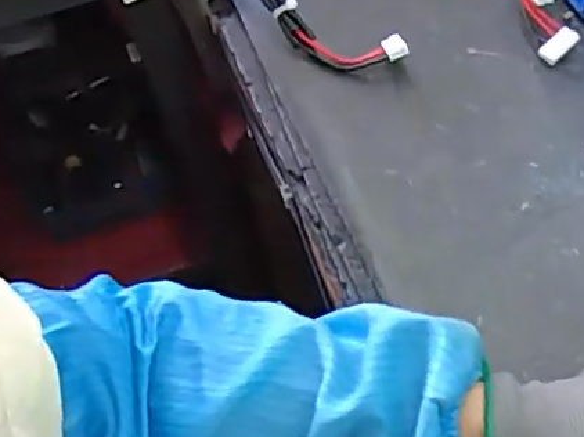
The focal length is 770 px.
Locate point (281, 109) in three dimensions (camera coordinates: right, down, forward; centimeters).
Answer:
(-0.6, -7.4, 52.6)

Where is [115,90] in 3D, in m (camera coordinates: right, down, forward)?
(-0.251, -0.188, 1.167)

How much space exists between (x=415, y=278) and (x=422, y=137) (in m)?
0.101

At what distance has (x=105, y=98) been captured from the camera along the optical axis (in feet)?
3.835

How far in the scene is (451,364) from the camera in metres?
0.333

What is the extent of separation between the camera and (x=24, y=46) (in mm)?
1124

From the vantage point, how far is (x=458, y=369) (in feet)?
1.094

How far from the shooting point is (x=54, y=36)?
43.40 inches

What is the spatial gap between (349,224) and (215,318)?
0.402 ft

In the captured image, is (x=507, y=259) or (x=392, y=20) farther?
(x=392, y=20)

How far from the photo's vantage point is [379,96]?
526 mm

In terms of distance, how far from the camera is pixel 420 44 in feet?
1.769

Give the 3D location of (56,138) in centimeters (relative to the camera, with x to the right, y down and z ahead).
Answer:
(-32.7, -11.4, 114.9)

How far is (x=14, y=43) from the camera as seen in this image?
44.15 inches

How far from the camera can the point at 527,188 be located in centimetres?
47.3

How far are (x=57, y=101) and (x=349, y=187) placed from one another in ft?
2.580

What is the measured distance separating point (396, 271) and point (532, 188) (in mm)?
104

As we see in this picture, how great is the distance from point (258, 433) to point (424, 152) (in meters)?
0.215

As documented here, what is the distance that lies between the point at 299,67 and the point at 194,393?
0.842 ft
